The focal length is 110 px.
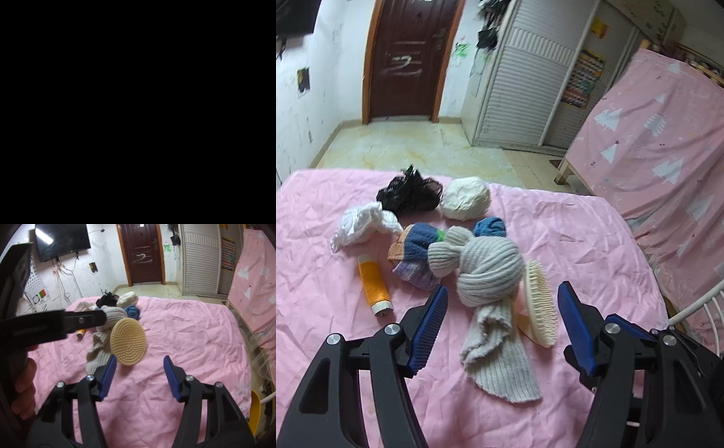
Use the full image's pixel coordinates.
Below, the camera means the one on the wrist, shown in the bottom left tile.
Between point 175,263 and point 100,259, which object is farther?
point 175,263

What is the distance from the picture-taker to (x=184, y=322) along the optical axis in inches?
8.04

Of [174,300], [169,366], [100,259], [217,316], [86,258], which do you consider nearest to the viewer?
[169,366]

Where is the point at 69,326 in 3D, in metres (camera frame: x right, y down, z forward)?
(-0.058, -0.005, 0.074)

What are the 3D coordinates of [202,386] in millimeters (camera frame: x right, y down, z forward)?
(47, 41, 63)

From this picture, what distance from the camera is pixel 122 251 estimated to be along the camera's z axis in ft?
5.928

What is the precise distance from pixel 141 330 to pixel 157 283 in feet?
8.178

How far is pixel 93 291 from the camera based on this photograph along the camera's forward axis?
151.4 cm

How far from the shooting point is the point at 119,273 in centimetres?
222.8

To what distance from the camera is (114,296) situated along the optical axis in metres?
0.275

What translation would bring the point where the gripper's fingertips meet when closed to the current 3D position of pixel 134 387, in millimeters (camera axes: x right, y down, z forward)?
(-8, 38, 0)

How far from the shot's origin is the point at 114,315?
167mm

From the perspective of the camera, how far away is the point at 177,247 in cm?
132.8

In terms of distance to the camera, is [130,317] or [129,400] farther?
[130,317]

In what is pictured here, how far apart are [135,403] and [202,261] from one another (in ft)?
6.650

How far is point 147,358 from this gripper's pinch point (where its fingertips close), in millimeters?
35

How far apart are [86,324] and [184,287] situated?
2000mm

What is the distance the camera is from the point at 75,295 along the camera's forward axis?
1.127m

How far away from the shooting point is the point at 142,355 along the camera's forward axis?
6.54 inches

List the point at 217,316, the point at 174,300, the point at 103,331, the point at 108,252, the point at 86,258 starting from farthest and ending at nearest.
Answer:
1. the point at 108,252
2. the point at 86,258
3. the point at 174,300
4. the point at 217,316
5. the point at 103,331

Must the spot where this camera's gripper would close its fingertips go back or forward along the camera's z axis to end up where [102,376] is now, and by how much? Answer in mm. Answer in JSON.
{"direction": "back", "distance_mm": 51}

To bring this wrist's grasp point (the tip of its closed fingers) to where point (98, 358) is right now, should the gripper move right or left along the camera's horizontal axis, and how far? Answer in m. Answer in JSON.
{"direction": "left", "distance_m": 0.065}

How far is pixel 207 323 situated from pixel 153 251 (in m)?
2.367

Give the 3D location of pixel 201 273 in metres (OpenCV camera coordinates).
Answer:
(1.075, -1.033, 1.432)

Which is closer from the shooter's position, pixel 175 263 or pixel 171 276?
pixel 175 263

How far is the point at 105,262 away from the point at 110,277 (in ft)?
1.222

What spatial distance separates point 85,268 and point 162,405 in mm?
1752
